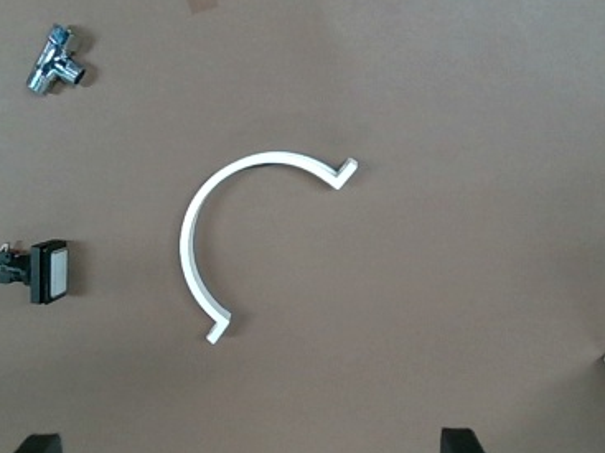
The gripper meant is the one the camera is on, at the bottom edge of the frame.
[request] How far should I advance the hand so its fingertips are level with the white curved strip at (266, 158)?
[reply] 38.5 cm
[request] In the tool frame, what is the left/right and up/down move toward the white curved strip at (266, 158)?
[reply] 1.5 cm to the left, then 6.6 cm up
